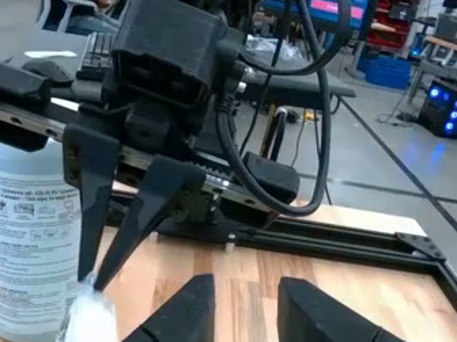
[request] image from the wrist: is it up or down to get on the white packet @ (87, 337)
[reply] Down.
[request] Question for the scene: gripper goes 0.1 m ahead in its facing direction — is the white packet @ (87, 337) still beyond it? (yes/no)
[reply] No.
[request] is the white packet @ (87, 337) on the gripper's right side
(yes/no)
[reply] No.
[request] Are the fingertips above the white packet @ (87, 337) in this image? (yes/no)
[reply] Yes.
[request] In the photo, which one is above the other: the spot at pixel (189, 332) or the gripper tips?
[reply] The gripper tips.
